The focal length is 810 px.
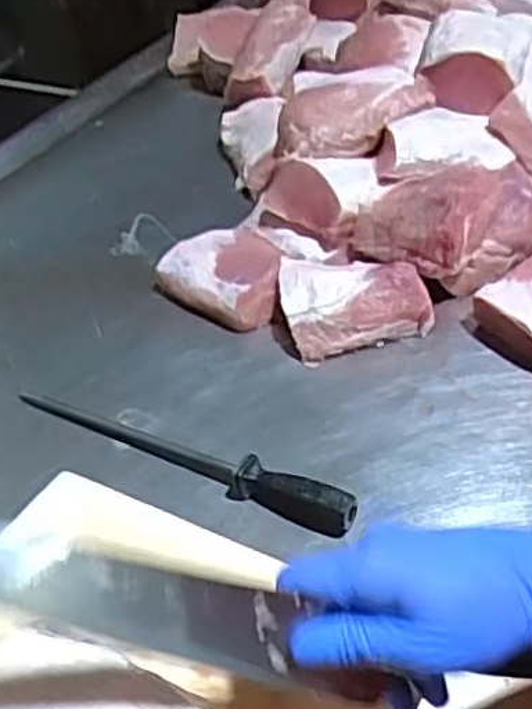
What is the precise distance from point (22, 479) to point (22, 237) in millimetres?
494

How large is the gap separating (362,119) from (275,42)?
35.8 centimetres

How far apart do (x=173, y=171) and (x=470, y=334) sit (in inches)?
22.01

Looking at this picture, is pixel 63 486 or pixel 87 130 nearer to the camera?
pixel 63 486

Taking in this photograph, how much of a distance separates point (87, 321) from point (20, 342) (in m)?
0.088

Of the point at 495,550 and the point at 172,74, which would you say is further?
the point at 172,74

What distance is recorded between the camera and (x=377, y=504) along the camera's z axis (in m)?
0.754

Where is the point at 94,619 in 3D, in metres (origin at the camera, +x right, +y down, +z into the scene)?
(-0.074, 0.115, 0.348)

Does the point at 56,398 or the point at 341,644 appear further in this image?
the point at 56,398

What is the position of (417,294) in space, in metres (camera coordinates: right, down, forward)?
(0.174, -0.066, 0.930)

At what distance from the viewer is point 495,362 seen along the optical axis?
889mm

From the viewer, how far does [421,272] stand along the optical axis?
3.120 ft

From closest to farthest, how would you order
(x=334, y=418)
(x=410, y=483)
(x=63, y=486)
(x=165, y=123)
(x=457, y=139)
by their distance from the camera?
(x=63, y=486), (x=410, y=483), (x=334, y=418), (x=457, y=139), (x=165, y=123)

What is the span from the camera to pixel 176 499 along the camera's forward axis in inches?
31.46

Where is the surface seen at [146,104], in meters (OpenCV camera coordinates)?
(-0.200, -0.423, 1.542)

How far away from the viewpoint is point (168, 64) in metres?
1.594

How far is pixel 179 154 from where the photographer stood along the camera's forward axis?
1332mm

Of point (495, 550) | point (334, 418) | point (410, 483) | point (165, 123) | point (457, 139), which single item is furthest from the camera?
point (165, 123)

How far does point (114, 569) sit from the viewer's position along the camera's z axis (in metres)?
0.348

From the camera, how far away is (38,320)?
3.479ft

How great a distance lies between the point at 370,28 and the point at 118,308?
55.3 centimetres

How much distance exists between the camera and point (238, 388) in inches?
36.51

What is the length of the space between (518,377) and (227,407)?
1.052 feet
